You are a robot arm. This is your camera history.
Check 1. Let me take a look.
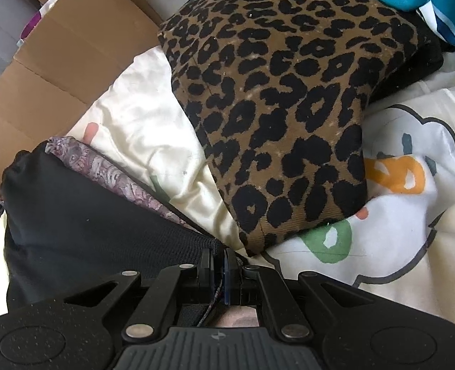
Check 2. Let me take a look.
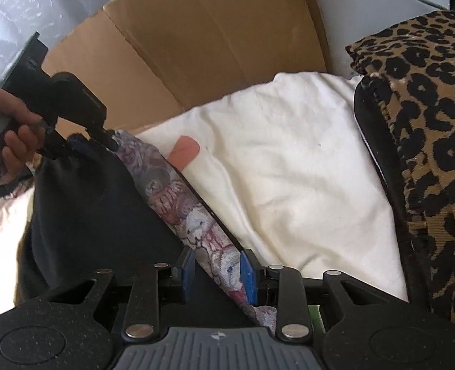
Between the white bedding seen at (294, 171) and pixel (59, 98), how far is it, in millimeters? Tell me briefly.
About 221 millimeters, straight-line.
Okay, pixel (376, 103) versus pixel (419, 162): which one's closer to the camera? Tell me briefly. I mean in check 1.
Looks like pixel (419, 162).
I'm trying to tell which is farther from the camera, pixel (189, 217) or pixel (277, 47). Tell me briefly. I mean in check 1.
Probably pixel (189, 217).
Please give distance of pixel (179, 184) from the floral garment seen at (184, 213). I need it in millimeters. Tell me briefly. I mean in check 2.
Around 36 millimeters, point to point.
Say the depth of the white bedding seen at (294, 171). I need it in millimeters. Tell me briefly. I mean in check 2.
The depth is 225 millimeters.
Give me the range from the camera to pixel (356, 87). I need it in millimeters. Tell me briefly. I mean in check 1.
It's about 137 millimeters away.
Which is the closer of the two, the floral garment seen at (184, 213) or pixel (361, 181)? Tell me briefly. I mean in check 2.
That would be pixel (361, 181).
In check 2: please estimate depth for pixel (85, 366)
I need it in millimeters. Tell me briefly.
39 millimeters.
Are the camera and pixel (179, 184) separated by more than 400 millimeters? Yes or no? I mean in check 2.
No
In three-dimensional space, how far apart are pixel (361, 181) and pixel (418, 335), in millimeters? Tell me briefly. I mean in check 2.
Approximately 154 millimeters.
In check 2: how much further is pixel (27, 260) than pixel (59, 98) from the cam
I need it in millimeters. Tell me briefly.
My estimate is 62 millimeters.
